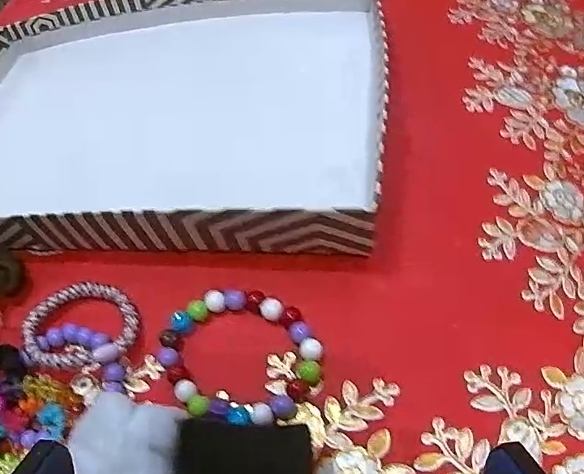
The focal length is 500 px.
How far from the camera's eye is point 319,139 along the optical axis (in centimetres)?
28.0

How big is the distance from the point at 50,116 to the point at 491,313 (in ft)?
1.05

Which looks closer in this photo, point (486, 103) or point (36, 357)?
point (36, 357)

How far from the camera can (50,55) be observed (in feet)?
1.28

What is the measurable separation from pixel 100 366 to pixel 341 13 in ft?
0.98

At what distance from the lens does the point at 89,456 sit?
16.2 cm

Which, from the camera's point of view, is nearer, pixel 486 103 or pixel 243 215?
pixel 243 215

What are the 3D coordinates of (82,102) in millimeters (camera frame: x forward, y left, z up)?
(337, 151, 103)

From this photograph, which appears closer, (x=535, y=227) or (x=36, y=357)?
(x=36, y=357)

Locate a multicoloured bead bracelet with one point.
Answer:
(240, 354)

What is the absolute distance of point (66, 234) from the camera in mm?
241

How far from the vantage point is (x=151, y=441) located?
16.7 cm

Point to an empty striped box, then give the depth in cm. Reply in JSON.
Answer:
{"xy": [136, 226], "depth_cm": 22.8}

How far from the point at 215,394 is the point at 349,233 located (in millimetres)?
90

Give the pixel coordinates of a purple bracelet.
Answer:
(83,327)

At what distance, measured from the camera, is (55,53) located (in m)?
0.39

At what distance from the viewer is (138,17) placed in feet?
1.23

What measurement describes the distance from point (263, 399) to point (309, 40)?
0.827ft

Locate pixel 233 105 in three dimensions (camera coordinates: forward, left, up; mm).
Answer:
(306, 36, 83)

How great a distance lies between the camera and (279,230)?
0.22m
